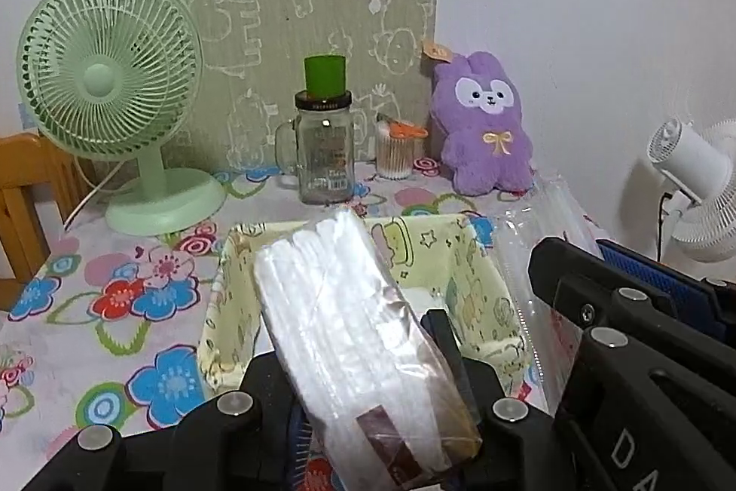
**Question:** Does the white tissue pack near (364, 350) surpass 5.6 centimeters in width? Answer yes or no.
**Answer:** No.

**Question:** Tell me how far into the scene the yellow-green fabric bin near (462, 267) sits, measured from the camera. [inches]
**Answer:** ~14.4 inches.

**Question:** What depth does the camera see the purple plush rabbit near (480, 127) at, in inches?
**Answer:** ~24.5 inches.

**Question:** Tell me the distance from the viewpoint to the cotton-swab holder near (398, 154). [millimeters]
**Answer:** ~667 millimeters.

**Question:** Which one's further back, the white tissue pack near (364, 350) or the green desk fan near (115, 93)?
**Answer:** The green desk fan.

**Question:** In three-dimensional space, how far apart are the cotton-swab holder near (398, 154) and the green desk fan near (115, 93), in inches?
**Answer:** ~15.5 inches.

